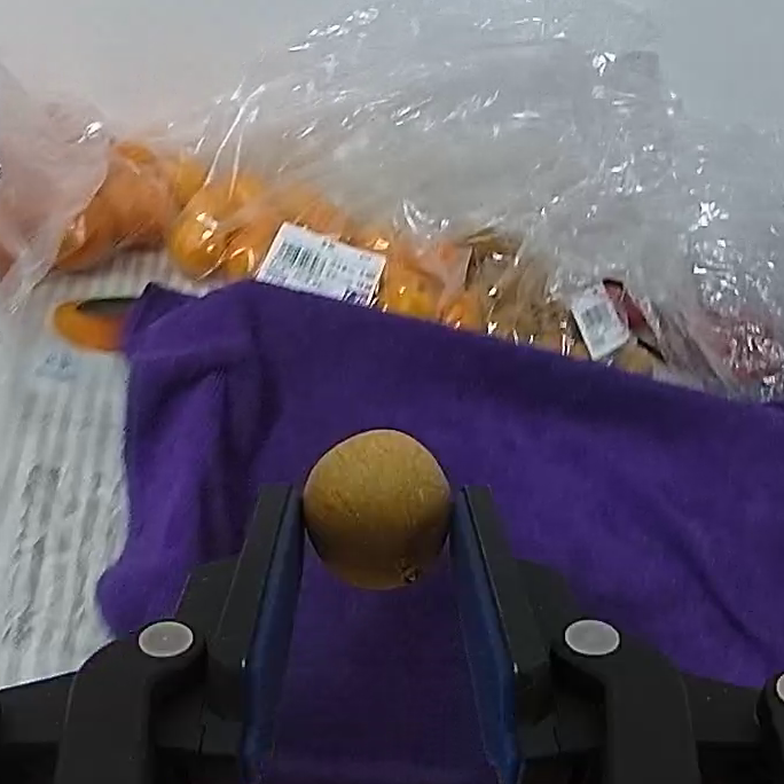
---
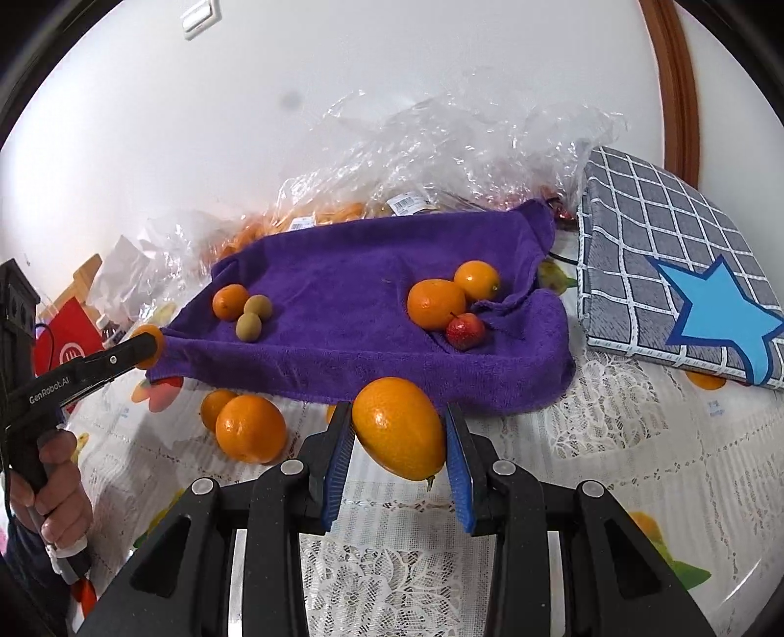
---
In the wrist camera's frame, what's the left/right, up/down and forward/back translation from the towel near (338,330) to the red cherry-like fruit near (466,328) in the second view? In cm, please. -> 8.8 to the right, 0.1 up, 5.5 back
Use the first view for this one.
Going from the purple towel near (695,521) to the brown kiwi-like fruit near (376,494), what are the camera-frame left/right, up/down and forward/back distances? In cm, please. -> 15.6 to the left, 6.8 up, 19.7 back
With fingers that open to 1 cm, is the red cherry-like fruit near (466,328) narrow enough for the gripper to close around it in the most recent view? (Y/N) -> N
